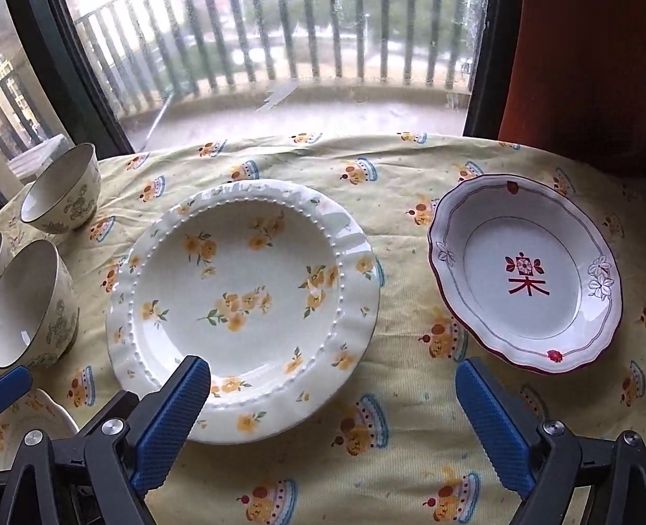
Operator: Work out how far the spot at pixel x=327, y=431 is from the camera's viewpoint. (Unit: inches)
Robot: 7.1 inches
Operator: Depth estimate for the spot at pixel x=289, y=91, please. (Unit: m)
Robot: 0.490 meters
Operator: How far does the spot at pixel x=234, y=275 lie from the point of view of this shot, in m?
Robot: 0.246 meters
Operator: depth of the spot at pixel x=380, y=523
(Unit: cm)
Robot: 14.4 centimeters
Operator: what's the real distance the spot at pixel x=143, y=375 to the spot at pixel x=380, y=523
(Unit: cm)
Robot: 17.9 centimeters
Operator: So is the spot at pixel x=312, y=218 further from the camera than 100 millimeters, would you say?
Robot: Yes
